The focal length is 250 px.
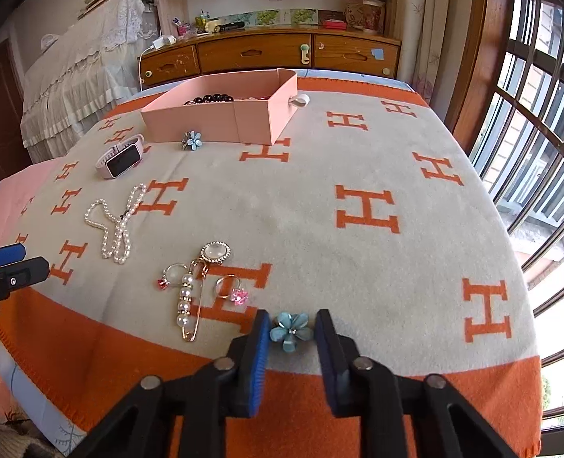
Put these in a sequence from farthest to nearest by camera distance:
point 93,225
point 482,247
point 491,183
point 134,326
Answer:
point 491,183 → point 93,225 → point 482,247 → point 134,326

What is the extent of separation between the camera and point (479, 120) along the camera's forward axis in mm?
560

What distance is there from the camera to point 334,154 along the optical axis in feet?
0.730

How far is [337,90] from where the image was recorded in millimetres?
343

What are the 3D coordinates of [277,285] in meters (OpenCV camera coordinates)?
(-0.003, 0.033, 0.141)

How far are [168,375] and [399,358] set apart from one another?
12.7 centimetres

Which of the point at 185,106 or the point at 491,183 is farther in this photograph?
the point at 491,183

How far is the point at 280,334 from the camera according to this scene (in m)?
0.112

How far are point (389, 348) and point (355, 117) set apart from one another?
26.6cm

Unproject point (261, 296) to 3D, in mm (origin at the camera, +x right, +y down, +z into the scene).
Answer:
(-12, 39, 137)

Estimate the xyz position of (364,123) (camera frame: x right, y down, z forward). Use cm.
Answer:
(9.7, -13.0, 26.7)

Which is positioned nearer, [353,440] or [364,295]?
[353,440]

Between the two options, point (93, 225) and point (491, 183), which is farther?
point (491, 183)

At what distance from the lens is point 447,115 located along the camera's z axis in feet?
2.158

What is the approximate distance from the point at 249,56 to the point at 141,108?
67.9 cm

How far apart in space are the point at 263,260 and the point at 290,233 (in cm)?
2.7

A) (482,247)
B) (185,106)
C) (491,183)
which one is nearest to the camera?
(482,247)

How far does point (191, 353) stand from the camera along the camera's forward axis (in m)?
0.116

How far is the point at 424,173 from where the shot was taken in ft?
0.669

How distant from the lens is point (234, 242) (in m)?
0.162

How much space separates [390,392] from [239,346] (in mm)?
61

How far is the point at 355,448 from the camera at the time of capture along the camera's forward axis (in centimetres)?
7.9

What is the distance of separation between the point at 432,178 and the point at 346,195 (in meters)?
0.095
